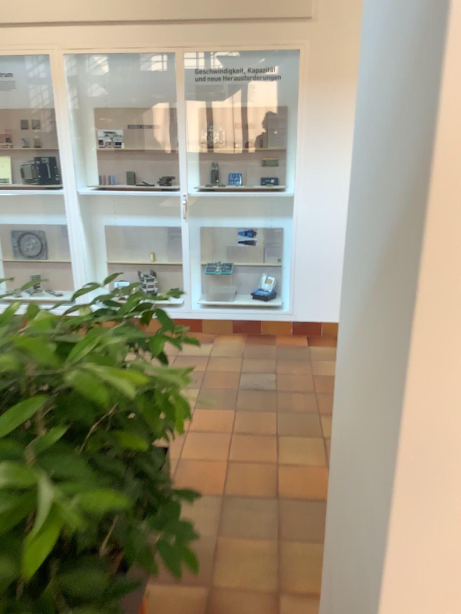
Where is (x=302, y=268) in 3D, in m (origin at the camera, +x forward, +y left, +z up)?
(3.98, -0.57, 0.25)

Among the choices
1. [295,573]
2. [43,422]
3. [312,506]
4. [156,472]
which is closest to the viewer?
[43,422]

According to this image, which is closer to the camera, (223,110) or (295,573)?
(295,573)

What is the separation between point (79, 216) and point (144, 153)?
78 centimetres

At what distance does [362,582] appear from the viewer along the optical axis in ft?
2.72

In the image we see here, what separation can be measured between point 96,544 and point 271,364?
2644 millimetres

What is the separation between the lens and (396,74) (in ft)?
2.26

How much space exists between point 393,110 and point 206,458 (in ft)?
7.15

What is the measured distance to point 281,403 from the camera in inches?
122

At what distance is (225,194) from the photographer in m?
4.00

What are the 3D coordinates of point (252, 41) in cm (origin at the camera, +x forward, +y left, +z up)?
(351, -16, 180)

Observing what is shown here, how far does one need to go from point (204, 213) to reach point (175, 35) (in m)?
1.35

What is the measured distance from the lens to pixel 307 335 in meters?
4.12

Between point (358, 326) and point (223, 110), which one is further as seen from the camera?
point (223, 110)

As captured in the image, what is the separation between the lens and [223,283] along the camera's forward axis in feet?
14.5

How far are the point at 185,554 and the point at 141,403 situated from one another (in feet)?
1.07

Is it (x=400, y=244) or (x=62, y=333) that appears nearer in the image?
(x=400, y=244)

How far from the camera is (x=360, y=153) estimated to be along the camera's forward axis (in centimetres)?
95

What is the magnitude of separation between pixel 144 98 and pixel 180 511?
3.21 m

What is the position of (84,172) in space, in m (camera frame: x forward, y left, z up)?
(4.25, 1.22, 1.07)

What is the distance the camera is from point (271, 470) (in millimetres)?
2465

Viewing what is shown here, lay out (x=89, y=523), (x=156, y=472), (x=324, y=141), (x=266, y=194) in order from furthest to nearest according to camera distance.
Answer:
(x=266, y=194), (x=324, y=141), (x=156, y=472), (x=89, y=523)

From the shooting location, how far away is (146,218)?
4.36m
